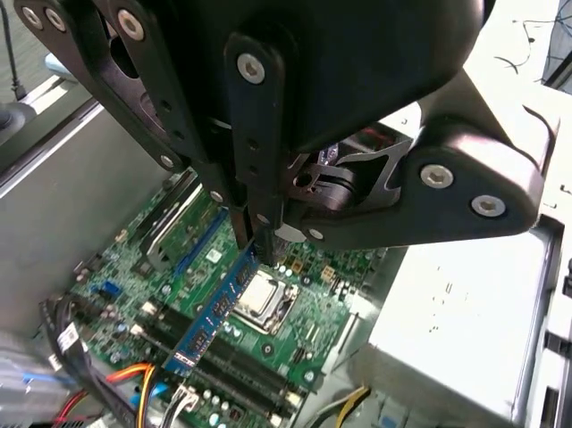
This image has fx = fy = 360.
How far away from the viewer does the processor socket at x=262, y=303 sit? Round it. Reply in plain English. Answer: The camera's distance to the processor socket at x=262, y=303 comes out to 33cm.
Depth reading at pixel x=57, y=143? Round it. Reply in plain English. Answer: Pixel x=57, y=143 sits 24cm from the camera.
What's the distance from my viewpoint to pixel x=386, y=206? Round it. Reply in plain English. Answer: Along the camera's viewing axis, pixel x=386, y=206 is 9cm out.
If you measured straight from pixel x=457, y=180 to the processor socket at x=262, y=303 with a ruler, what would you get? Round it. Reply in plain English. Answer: The distance from pixel x=457, y=180 to the processor socket at x=262, y=303 is 28cm.
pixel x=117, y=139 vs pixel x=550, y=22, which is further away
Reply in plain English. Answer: When pixel x=117, y=139 and pixel x=550, y=22 are compared by camera distance, the farther is pixel x=550, y=22.
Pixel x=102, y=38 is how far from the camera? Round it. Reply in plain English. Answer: Looking through the camera, pixel x=102, y=38 is about 9cm away.
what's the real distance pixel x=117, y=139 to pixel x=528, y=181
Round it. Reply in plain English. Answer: In the real scene, pixel x=117, y=139 and pixel x=528, y=181 are separated by 32cm, point to point.
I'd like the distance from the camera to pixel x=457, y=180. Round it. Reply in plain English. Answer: Looking through the camera, pixel x=457, y=180 is about 7cm away.
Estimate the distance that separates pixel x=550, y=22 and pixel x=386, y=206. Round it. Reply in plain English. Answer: Between pixel x=550, y=22 and pixel x=386, y=206, the distance is 231cm.
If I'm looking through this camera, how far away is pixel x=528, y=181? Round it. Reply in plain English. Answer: The camera sees pixel x=528, y=181 at a depth of 7cm.
